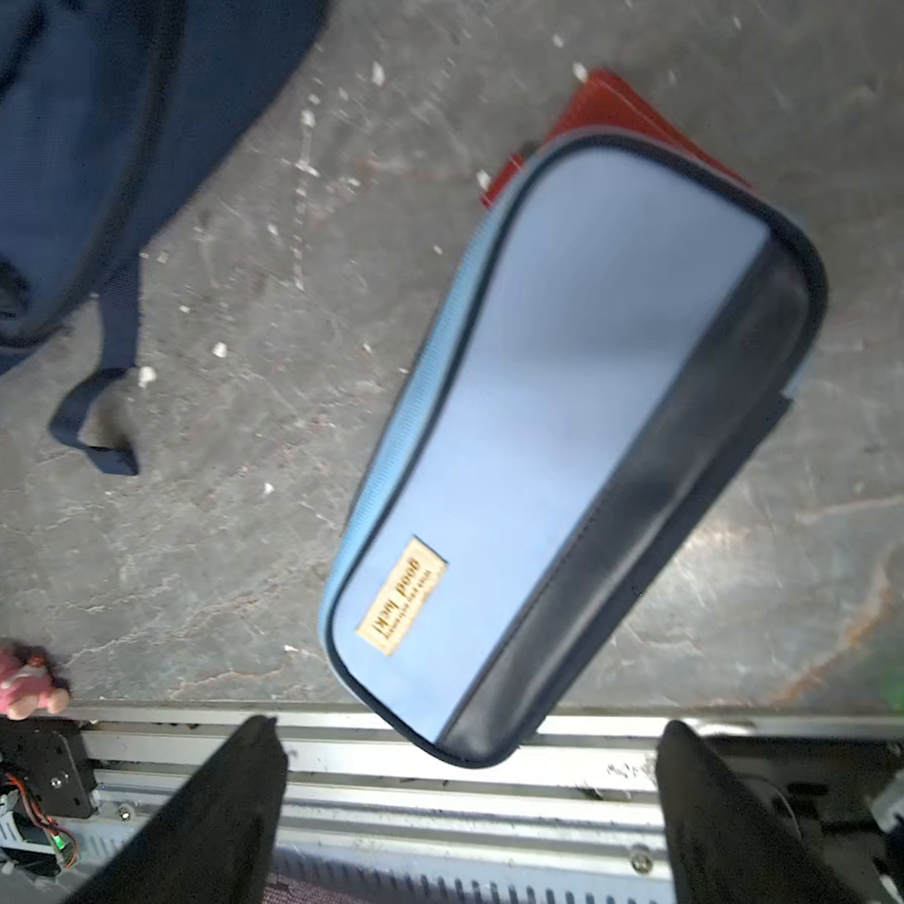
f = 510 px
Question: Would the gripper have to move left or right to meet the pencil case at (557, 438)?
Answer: Right.

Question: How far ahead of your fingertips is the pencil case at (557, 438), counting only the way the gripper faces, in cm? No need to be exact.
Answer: 10 cm.

